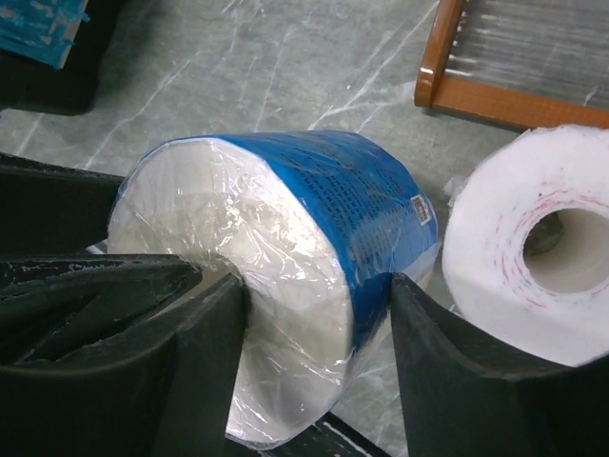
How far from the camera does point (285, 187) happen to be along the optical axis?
0.391 feet

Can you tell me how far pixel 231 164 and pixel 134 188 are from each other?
0.157 feet

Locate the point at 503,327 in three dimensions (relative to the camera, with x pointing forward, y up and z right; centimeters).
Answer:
(18.9, -4.7, 9.5)

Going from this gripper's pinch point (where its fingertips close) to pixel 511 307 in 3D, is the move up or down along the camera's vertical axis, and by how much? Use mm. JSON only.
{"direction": "down", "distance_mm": 20}

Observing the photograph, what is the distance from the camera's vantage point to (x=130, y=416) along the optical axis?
0.219 feet

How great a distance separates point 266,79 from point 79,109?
0.198 metres

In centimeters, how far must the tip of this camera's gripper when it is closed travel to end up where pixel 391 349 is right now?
20.9

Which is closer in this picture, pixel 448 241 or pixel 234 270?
pixel 234 270

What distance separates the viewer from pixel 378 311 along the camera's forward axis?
5.08 inches

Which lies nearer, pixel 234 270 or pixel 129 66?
pixel 234 270

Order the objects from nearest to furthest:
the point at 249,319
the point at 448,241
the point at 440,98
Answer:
the point at 249,319
the point at 448,241
the point at 440,98

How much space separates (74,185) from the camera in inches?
5.86

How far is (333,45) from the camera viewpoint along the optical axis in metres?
0.327

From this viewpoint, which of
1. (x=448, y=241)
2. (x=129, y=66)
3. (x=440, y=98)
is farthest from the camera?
(x=129, y=66)

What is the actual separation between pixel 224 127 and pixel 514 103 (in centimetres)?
23.6

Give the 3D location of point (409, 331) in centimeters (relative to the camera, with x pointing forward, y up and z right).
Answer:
(10.4, -2.6, 2.7)

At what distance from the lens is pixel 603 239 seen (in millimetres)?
173

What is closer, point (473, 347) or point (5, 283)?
point (473, 347)

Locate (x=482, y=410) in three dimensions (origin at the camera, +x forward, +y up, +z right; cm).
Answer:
(5.3, -2.4, 2.4)

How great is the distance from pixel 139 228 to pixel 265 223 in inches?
2.32

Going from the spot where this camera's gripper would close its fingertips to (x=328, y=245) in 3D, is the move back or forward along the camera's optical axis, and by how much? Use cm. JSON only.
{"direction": "back", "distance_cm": 3.4}

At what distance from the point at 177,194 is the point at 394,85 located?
8.88 inches

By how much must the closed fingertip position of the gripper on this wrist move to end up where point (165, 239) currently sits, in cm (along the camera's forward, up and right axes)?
(0.2, 1.4, -5.5)

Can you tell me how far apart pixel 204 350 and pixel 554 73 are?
0.290 m

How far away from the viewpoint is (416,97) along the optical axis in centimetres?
27.5

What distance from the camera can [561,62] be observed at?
10.48 inches

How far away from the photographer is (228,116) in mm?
368
